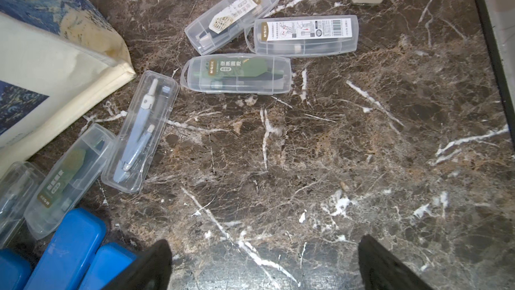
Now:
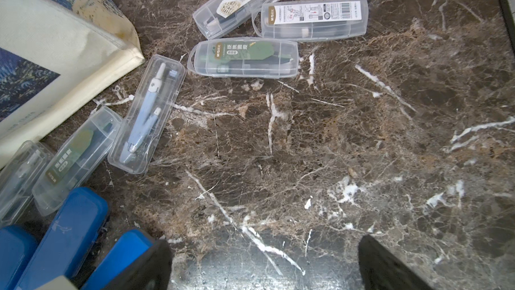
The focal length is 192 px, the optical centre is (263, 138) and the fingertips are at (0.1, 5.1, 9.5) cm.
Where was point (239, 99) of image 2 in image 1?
[233, 115]
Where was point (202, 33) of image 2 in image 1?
[195, 47]
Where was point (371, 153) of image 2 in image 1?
[362, 167]
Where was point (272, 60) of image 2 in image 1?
[265, 76]
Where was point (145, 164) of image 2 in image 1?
[140, 182]
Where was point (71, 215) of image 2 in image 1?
[68, 238]
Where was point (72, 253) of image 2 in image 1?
[70, 276]
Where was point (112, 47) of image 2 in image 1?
[102, 66]
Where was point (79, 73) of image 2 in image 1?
[68, 93]
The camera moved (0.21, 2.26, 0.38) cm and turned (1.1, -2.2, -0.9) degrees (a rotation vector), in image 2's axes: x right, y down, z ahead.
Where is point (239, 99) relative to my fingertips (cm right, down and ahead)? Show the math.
Same point in image 1: (233, 115)
Lens distortion: small
Corrected for the turn = (233, 115) rotated by (-1.1, 2.2, 0.9) degrees = (241, 118)
Shift in y = 118 - 99 = 19 px
Pixels from centre = 118 - 138 = -20 px
Depth = (focal length * move down - pixels from centre * move ahead) / shift = (192 * 2.26 - (-20) * 0.38) / 19 = (433.92 - (-7.6)) / 19 = 441.52 / 19 = 23.2 cm
Right of the camera: about -3.0 cm
Down from the camera: about -4.4 cm
From the fingertips = (right, down, depth) - fingertips = (-3.0, -4.4, 23.2) - (0.1, 5.1, 9.5) = (-3.1, -9.5, 13.7) cm
Would closing now pinch that exact spot? no
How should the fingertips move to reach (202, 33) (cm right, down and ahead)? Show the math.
Same point in image 1: (195, 47)
Lens distortion: small
Corrected for the turn = (195, 47) rotated by (-1.1, 2.2, 0.9) degrees = (205, 52)
Shift in y = 52 - 33 = 19 px
Pixels from centre = 52 - 138 = -86 px
Depth = (focal length * move down - pixels from centre * move ahead) / shift = (192 * 2.26 - (-86) * 0.38) / 19 = (433.92 - (-32.68)) / 19 = 466.6 / 19 = 24.6 cm
Right of the camera: about -7.8 cm
Down from the camera: about -12.6 cm
From the fingertips = (right, down, depth) - fingertips = (-7.8, -12.6, 24.6) - (0.1, 5.1, 9.5) = (-7.9, -17.7, 15.1) cm
Would closing now pinch that exact spot? no
